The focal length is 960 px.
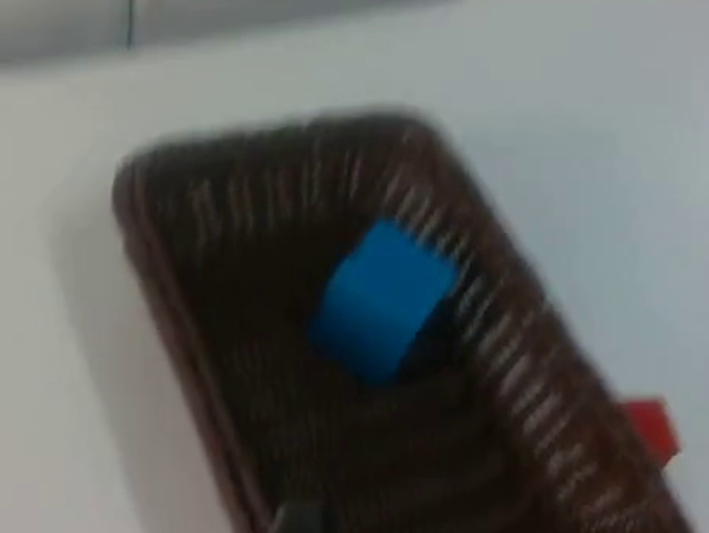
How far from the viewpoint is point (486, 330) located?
50.2 cm

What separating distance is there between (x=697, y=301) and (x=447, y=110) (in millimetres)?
202

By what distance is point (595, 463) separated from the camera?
0.454 meters

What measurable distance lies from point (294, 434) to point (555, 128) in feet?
1.043

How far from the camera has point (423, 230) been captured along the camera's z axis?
536 mm

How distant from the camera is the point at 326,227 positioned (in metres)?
0.546

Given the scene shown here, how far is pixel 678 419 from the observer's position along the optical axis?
543 millimetres

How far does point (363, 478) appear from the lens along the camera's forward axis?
0.461 m

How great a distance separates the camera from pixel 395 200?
54.5cm

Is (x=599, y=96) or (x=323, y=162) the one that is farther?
(x=599, y=96)

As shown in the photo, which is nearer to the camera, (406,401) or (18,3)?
(406,401)

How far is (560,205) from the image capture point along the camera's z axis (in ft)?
2.056

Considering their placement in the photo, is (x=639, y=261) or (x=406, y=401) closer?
(x=406, y=401)

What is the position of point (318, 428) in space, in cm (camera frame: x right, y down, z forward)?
(-1.8, 8.0, 47.2)

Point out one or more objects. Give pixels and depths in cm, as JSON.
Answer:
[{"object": "basket", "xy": [191, 327], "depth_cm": 42.0}, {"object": "blue cube", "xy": [381, 299], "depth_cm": 45.8}]

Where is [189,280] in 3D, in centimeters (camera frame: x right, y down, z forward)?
(-8.7, 0.7, 50.5)

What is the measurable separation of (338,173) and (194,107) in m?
0.125

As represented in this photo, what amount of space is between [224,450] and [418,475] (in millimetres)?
119
